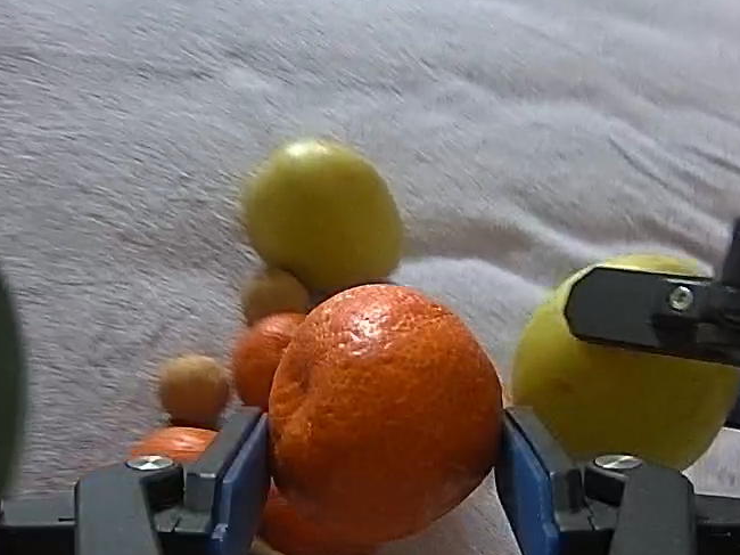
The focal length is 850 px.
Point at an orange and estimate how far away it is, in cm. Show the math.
Location: (384, 409)
Opposite edges: (280, 488), (474, 338)
Apparent span = sqrt((474 - 280)**2 + (488 - 338)**2) = 245 px
Actual span ~ 4.1 cm
Depth = focal length * actual span / apparent span = 850 * 4.1 / 245 = 14.2 cm
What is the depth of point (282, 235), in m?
0.332
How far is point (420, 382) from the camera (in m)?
0.133
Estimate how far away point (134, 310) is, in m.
0.319
